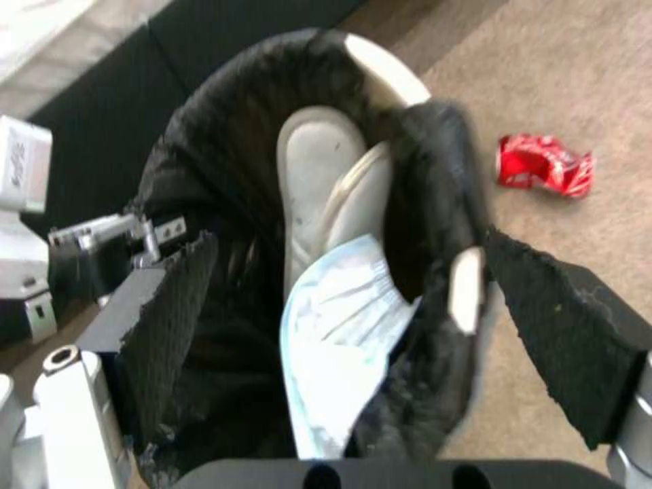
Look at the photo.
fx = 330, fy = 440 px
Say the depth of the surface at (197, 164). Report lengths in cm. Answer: About 28.7cm.
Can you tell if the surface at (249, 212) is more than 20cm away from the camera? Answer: Yes.
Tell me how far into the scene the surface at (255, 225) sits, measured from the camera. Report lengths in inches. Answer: About 13.2in.
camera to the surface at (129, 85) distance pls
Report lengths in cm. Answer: About 47.8cm.
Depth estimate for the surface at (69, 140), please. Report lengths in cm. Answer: About 46.2cm.
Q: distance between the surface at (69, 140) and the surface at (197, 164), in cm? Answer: About 31.3cm.
